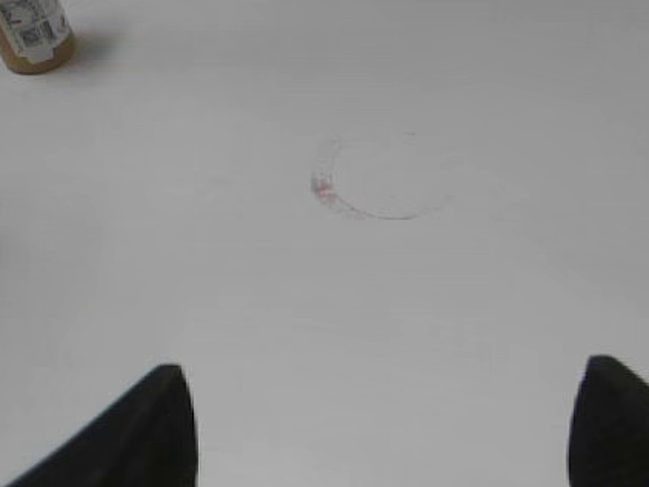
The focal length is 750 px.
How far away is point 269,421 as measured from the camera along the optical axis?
357 mm

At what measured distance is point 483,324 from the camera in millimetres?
378

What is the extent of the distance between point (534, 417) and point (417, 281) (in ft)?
0.315

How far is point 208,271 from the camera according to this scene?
419mm

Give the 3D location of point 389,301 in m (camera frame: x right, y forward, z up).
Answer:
(0.034, 0.394, -0.031)

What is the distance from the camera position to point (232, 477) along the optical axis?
341 millimetres

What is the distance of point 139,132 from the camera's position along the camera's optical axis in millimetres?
499

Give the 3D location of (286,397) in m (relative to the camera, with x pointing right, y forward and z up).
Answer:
(-0.018, 0.364, -0.074)

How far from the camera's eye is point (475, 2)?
559mm

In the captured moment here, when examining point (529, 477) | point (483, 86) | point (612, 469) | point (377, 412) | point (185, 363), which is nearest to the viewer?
point (612, 469)

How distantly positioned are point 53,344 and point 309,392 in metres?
0.136

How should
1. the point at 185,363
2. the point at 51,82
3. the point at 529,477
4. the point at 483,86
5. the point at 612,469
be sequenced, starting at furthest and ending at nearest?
the point at 51,82, the point at 483,86, the point at 185,363, the point at 529,477, the point at 612,469

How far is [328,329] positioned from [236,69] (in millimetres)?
228

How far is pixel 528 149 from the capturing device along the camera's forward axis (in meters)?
0.456

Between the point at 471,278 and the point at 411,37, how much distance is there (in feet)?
0.715

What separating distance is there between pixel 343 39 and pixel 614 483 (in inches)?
18.92

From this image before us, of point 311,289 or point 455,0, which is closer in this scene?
point 311,289

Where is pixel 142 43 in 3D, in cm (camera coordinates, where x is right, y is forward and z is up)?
(-12.9, 56.2, 14.3)

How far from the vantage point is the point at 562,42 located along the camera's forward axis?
0.519 meters

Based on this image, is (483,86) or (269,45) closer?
(483,86)

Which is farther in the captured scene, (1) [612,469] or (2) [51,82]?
(2) [51,82]

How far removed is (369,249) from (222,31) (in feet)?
0.776

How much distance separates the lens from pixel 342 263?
41.4cm
